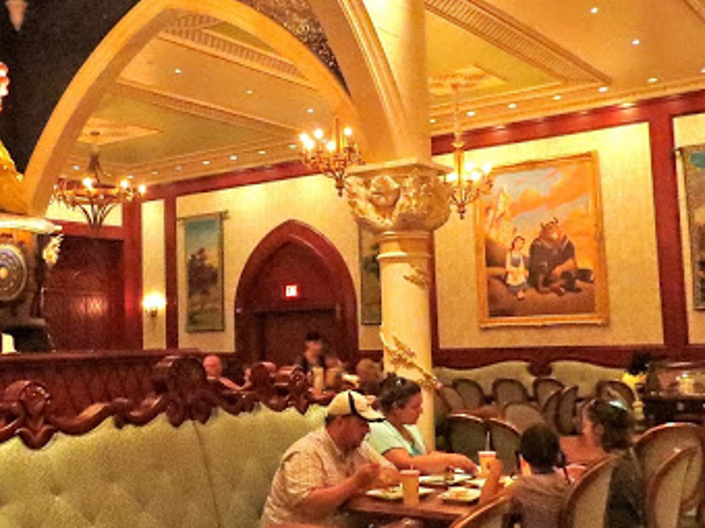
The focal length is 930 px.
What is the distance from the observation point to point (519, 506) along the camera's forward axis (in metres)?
4.11

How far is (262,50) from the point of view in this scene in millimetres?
10129

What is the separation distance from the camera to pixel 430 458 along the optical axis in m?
5.05

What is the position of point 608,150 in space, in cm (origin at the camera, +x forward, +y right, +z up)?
(1273, 340, 153)

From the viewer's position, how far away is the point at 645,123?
40.9ft

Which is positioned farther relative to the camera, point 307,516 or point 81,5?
point 81,5

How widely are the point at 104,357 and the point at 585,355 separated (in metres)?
8.42

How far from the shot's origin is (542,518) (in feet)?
13.3

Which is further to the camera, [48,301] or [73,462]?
[48,301]

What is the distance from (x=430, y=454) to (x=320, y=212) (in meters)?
10.3

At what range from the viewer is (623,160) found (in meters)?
12.6

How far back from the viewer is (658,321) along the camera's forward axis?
12248 millimetres

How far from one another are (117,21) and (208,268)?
915cm

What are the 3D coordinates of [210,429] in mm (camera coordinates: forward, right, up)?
(4507, -697, -810)

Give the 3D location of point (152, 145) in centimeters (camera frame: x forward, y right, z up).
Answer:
(1487, -327, 193)

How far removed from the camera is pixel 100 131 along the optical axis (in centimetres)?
1353

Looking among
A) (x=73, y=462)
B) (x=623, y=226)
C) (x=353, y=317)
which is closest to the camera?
(x=73, y=462)

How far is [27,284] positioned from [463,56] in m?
6.99

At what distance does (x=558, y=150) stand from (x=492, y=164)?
981 mm

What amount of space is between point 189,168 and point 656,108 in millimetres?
7990

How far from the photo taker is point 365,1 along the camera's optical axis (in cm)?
593

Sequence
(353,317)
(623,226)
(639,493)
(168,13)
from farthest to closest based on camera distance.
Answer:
(353,317), (623,226), (168,13), (639,493)
